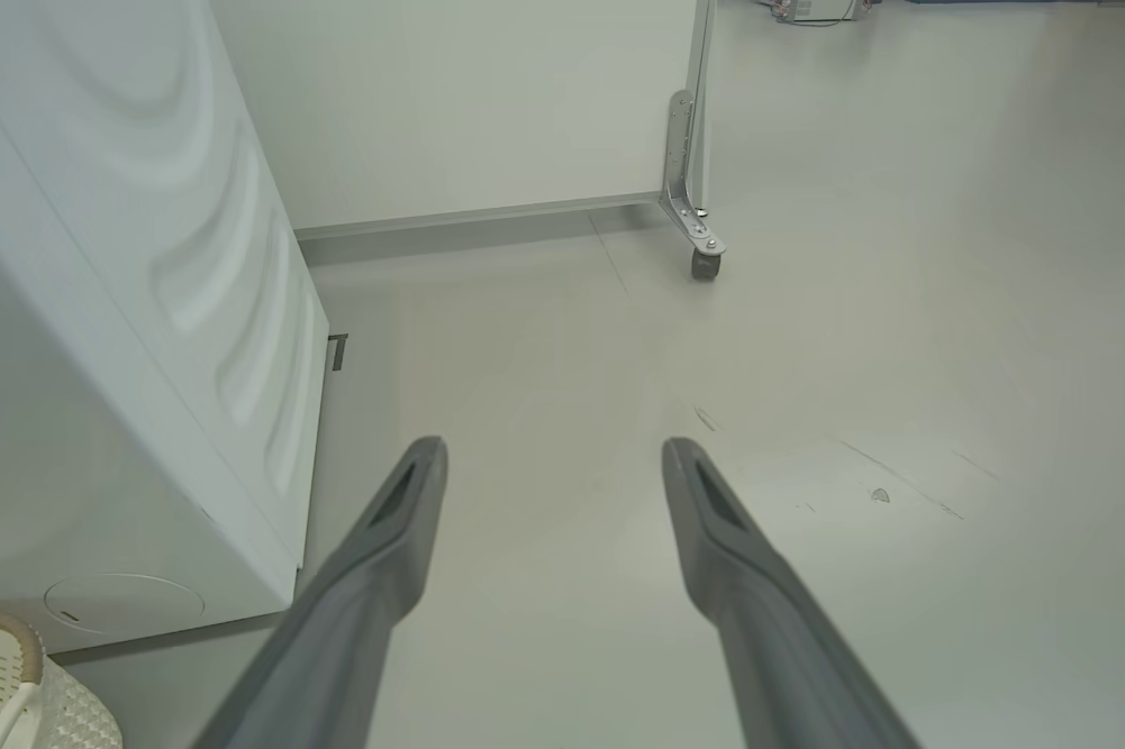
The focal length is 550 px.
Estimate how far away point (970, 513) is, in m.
0.57
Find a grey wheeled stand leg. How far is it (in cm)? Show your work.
Pixel: (709, 248)
Opposite edges: (668, 111), (704, 280)
Span in the image = √((704 - 668)² + (280 - 111)²) = 173 px
True span ≈ 27.7 cm
Distance = focal length · true span / span in the image = 550 · 27.7 / 173 = 88.1 cm
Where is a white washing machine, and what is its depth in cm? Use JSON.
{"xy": [70, 323], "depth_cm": 28.1}
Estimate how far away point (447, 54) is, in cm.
76.7
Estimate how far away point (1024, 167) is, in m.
1.15
